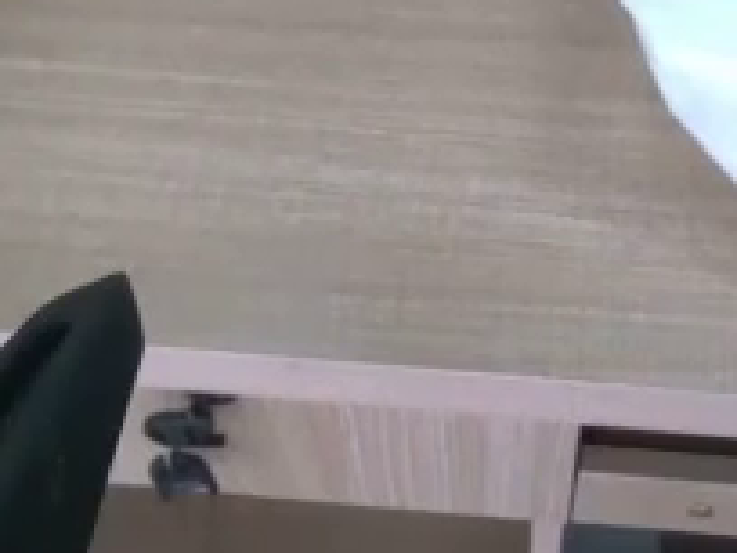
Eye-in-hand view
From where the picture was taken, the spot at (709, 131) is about 404 mm away.
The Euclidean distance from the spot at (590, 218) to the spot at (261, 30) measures 166 mm.
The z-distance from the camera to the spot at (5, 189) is 465 mm.
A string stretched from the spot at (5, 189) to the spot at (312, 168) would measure 115 mm.
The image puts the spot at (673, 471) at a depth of 484 mm.
